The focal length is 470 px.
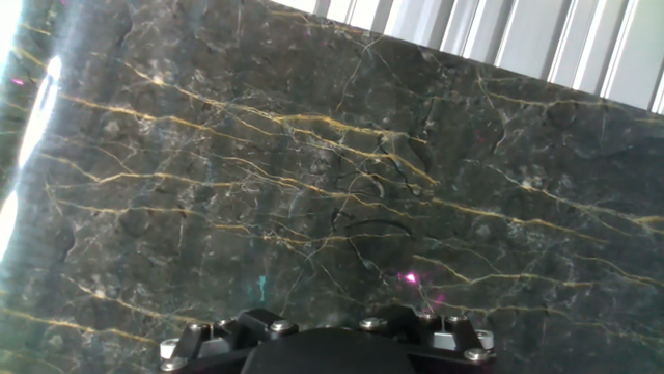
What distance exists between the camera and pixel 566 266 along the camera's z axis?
1.075ft

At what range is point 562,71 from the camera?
0.325 meters

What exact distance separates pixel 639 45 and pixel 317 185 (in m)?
0.244

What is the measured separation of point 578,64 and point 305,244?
225 millimetres

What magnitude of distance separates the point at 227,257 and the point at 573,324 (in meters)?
0.245

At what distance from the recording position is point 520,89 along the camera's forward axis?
1.054 ft

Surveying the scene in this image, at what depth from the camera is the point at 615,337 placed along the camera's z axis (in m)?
0.331

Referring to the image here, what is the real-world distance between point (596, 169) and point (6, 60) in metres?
0.402

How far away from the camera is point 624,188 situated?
32.7 cm

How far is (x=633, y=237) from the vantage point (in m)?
0.329

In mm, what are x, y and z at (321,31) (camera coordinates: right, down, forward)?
(-9, -101, 315)

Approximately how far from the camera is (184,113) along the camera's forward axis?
0.313 metres

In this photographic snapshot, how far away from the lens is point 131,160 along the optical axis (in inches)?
12.29

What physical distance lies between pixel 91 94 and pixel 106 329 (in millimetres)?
157

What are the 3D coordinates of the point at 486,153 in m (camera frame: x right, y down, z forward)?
(0.104, -0.020, 0.322)

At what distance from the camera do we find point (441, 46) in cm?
32.0

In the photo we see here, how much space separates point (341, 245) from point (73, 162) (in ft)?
0.612

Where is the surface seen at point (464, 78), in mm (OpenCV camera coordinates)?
(88, -71, 319)
